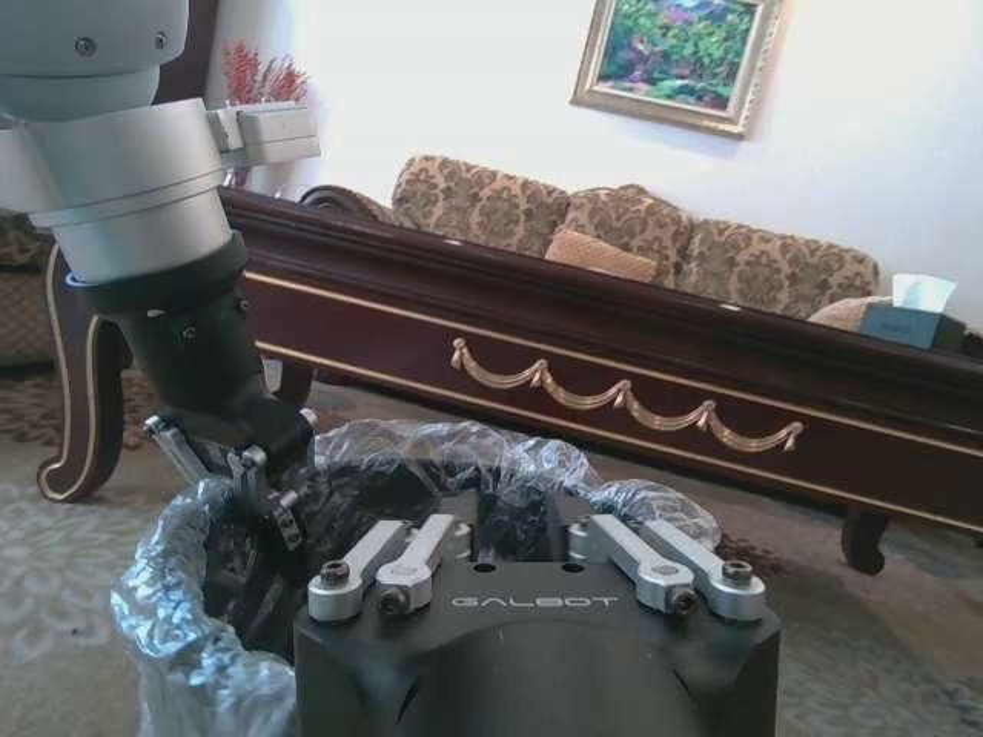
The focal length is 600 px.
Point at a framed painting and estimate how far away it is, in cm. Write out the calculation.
Position in the image: (681, 62)
Opposite edges: (589, 34), (763, 70)
Span in the image = sqrt((763 - 589)**2 + (70 - 34)**2) = 178 px
Real span ~ 79.8 cm
Distance from the camera = focal length * real span / span in the image = 600 * 79.8 / 178 = 269.0 cm
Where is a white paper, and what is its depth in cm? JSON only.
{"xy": [916, 290], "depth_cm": 109.4}
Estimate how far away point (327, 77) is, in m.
2.942
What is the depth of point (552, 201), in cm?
259.9
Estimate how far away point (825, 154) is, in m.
2.673
